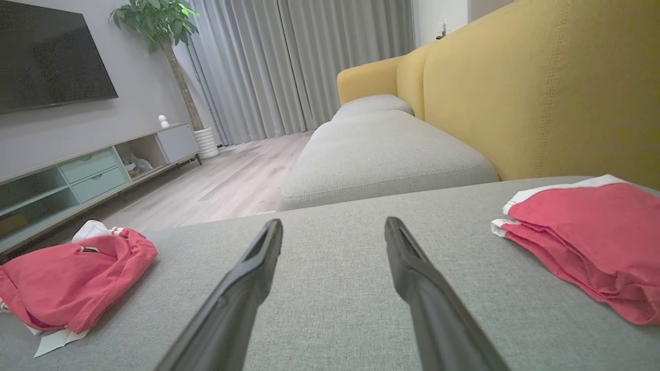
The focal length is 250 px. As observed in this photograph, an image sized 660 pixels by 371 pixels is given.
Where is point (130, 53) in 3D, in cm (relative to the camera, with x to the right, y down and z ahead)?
(-208.7, -159.3, 255.6)

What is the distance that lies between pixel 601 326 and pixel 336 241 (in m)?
0.242

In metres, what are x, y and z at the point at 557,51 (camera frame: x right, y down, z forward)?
(0.395, -0.270, 0.421)

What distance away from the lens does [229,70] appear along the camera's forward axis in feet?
11.371

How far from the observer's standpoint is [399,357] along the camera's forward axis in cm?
18.1

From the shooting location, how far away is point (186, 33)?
2.743 m

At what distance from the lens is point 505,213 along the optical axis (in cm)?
29.4

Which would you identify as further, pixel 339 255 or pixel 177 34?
pixel 177 34

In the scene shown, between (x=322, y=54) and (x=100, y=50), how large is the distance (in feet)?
7.608

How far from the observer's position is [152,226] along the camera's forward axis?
1.559m

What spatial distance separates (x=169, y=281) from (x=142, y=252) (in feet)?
0.217

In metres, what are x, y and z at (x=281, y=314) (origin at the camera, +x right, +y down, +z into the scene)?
(-0.045, 0.100, 0.234)

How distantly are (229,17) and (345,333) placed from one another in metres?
4.120

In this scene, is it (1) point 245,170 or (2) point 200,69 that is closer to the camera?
(1) point 245,170

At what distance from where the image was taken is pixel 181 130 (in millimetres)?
2675

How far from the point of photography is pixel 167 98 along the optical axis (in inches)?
117.55

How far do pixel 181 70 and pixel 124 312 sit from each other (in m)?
3.738

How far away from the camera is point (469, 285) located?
222 mm

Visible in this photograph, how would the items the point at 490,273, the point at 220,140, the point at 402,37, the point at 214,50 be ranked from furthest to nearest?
1. the point at 220,140
2. the point at 214,50
3. the point at 402,37
4. the point at 490,273

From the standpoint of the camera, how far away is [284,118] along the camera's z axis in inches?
144.08

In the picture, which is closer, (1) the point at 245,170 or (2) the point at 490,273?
(2) the point at 490,273

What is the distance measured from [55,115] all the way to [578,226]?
296.8 cm

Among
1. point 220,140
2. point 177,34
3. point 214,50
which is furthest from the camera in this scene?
point 220,140
